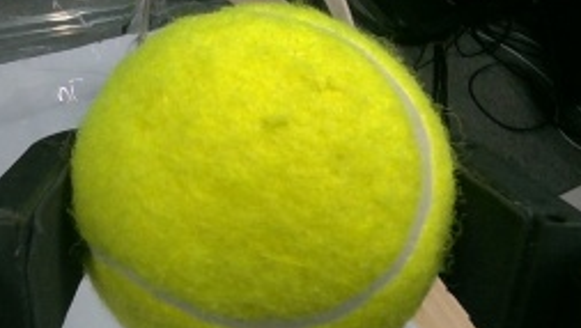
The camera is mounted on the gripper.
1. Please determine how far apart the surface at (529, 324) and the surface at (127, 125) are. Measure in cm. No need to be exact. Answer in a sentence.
As the crow flies, the surface at (529, 324) to the surface at (127, 125) is 6 cm.
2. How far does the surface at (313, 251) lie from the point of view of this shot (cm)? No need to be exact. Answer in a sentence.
By my estimate, the surface at (313, 251) is 7 cm from the camera.
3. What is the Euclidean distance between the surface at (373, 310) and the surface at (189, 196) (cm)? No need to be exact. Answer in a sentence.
The distance from the surface at (373, 310) to the surface at (189, 196) is 3 cm.
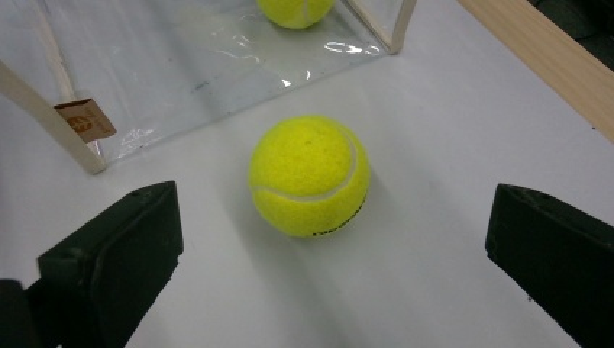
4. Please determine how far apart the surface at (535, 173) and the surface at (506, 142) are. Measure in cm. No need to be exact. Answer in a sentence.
As the crow flies, the surface at (535, 173) to the surface at (506, 142) is 3 cm.
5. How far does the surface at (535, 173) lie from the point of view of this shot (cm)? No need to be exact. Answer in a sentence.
By my estimate, the surface at (535, 173) is 22 cm from the camera.
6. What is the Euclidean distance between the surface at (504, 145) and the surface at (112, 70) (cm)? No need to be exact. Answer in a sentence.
The distance from the surface at (504, 145) to the surface at (112, 70) is 30 cm.
